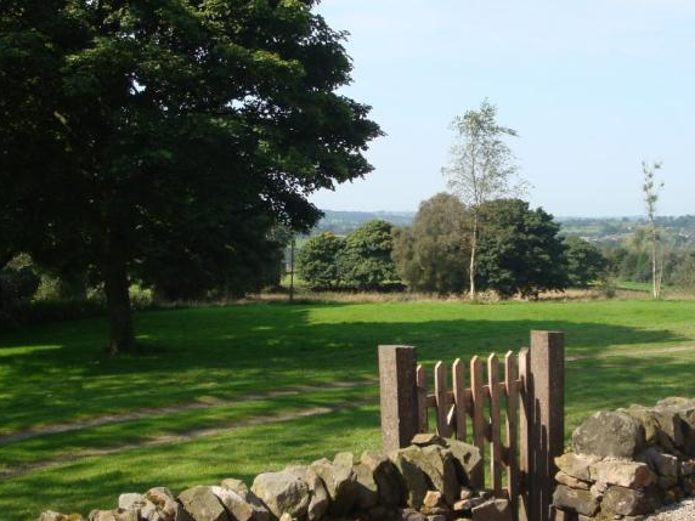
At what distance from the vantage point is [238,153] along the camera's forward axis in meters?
17.5

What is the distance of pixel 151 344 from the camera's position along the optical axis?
2148 cm

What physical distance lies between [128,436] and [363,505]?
6.15 meters

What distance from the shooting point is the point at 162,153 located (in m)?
15.5

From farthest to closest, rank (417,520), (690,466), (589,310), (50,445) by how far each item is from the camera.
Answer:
1. (589,310)
2. (50,445)
3. (690,466)
4. (417,520)

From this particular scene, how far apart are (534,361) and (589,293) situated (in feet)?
142

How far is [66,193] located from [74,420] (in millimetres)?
7141

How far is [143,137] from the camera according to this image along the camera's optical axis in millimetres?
16748

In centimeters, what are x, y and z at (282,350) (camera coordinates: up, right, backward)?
(-212, -152, -2082)

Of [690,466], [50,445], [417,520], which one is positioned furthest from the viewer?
[50,445]

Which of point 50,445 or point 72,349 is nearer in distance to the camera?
point 50,445

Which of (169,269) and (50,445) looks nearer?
(50,445)

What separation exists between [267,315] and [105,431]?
2035cm

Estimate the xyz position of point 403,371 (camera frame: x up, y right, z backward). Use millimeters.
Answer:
(-780, 405, -6161)

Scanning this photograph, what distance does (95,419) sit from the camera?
12453 millimetres

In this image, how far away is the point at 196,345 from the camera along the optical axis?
2186 cm

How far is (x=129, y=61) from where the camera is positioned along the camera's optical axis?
16277mm

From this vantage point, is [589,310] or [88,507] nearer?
[88,507]

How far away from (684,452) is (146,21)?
541 inches

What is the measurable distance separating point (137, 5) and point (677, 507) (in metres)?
14.2

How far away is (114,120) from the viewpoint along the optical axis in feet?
55.8

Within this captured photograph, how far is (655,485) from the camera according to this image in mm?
6697

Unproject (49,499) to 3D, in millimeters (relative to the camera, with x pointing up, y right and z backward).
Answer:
(-2100, -2613, -7952)
